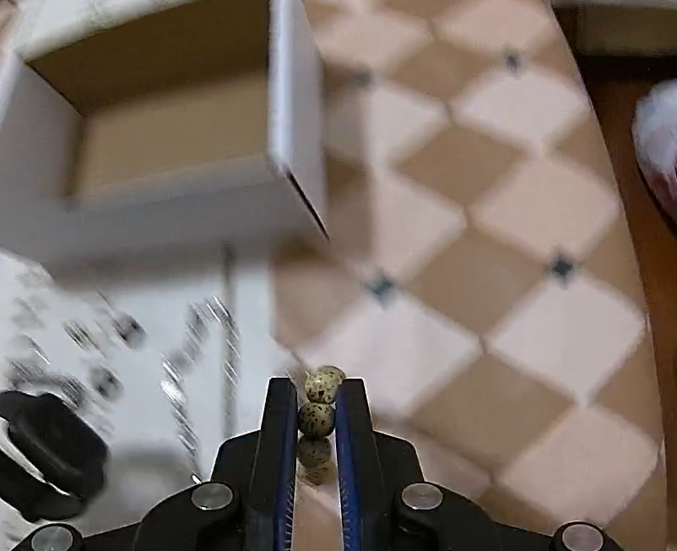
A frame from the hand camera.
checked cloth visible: yes
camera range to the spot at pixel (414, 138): 257 mm
